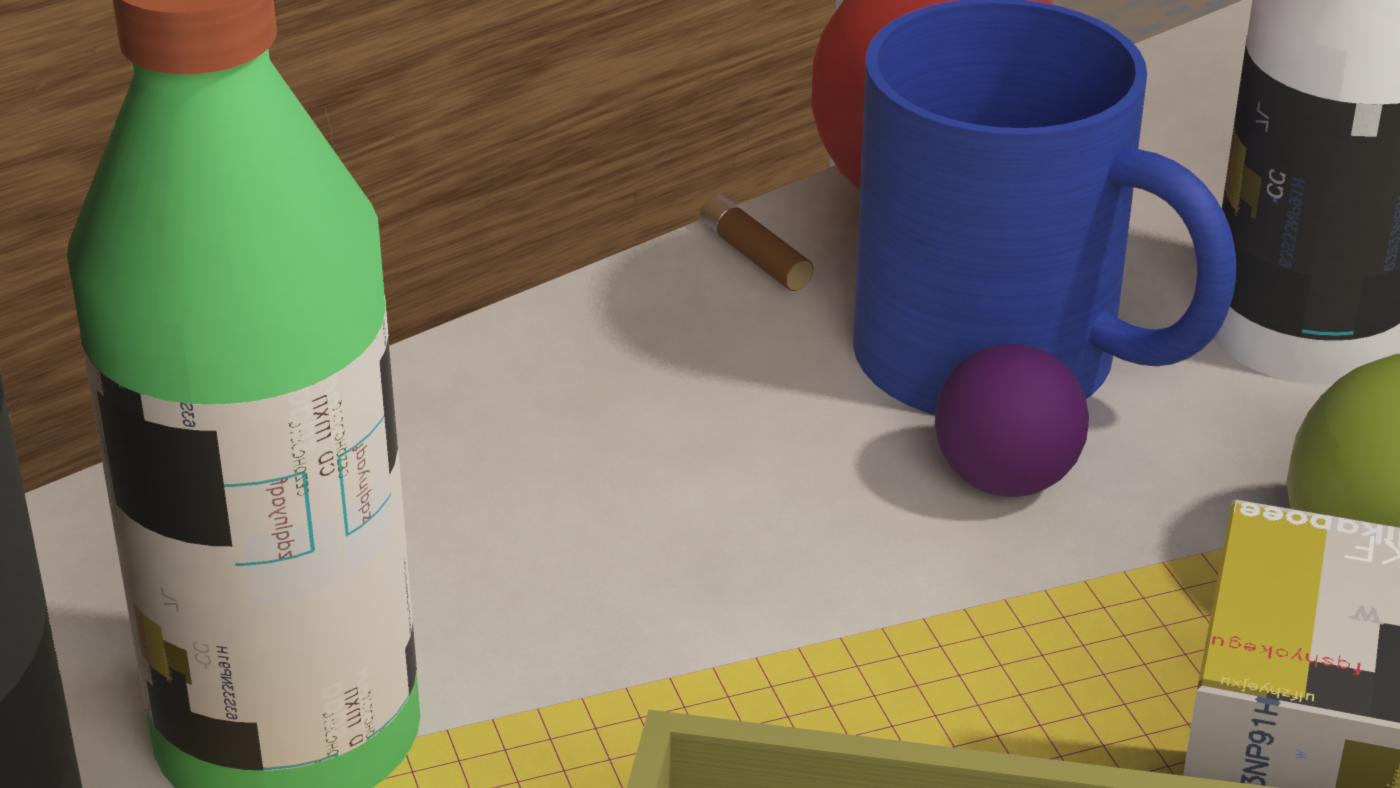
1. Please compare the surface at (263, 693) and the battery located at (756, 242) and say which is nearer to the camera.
surface at (263, 693)
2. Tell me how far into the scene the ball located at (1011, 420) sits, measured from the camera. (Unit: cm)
63.8
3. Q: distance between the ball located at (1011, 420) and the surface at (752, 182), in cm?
50.9
